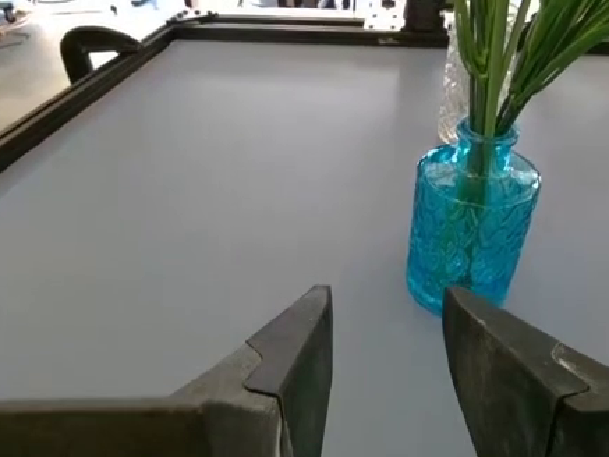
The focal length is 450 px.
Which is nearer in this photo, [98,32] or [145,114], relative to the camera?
[145,114]

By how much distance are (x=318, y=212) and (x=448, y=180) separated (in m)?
0.14

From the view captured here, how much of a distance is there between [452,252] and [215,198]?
0.669 feet

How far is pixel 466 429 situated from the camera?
0.695ft

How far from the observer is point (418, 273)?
0.26 meters

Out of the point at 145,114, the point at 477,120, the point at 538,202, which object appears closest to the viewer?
the point at 477,120

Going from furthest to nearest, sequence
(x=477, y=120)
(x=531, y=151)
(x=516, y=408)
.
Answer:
(x=531, y=151) → (x=477, y=120) → (x=516, y=408)

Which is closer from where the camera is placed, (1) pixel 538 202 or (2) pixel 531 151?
(1) pixel 538 202

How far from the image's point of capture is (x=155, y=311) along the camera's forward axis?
28.4 cm

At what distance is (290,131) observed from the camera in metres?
0.45

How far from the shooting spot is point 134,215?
14.19 inches

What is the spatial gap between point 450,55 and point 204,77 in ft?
1.01

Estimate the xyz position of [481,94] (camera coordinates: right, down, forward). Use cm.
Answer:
(8.0, -6.1, 19.8)

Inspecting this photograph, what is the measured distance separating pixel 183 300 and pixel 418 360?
0.485ft

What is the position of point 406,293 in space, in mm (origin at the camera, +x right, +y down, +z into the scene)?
(65, 41, 282)

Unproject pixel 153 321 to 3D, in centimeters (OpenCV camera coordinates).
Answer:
(-8.9, 5.5, 27.8)

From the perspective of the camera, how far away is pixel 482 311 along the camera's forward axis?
0.09m

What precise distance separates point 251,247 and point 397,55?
40.4 centimetres

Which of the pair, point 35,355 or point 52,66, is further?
point 52,66

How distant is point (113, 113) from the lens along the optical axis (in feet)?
1.64

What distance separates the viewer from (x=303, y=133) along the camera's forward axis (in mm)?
448

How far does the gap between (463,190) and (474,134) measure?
0.03 m

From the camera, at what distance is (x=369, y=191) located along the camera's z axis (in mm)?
366
